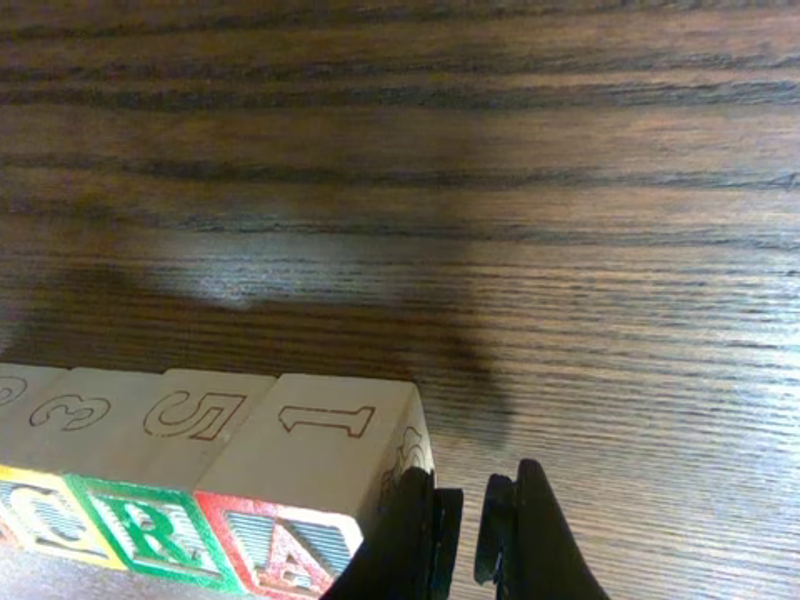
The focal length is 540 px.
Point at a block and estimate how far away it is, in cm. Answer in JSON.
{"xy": [332, 435], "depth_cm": 9.4}
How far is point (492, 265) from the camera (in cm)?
8.5
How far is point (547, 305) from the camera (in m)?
0.086
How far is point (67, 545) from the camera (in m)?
0.114
